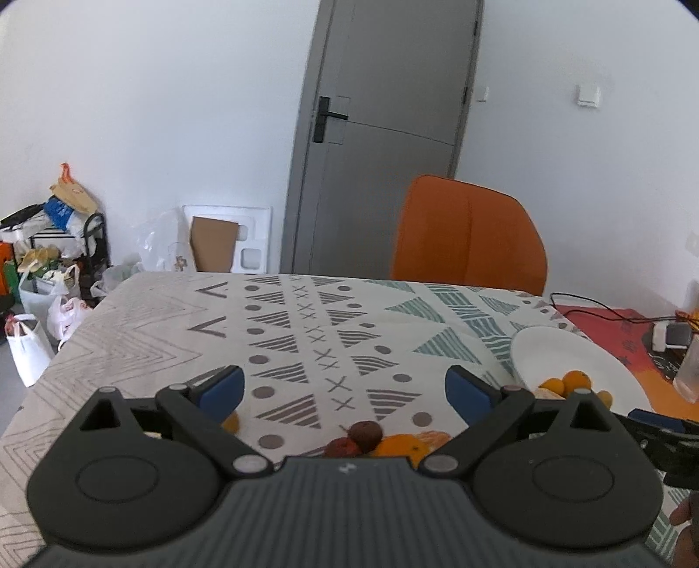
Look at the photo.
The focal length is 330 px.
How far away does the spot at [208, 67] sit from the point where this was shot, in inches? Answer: 45.5 inches
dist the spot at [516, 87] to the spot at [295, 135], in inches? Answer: 42.1 inches
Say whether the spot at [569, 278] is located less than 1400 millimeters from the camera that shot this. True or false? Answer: True
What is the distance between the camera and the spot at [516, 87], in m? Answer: 1.113 meters
